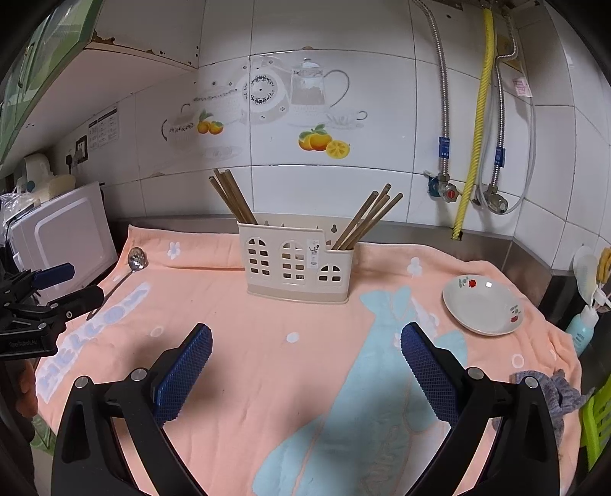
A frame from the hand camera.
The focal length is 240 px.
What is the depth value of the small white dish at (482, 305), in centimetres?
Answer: Around 36.9 centimetres.
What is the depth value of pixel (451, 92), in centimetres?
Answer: Around 31.4 centimetres.
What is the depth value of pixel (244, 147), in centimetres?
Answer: Around 43.5 centimetres.
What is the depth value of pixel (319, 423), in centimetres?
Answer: Around 22.1 centimetres.
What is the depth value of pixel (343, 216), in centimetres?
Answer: Around 48.0 centimetres.
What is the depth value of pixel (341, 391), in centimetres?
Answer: Around 26.1 centimetres.
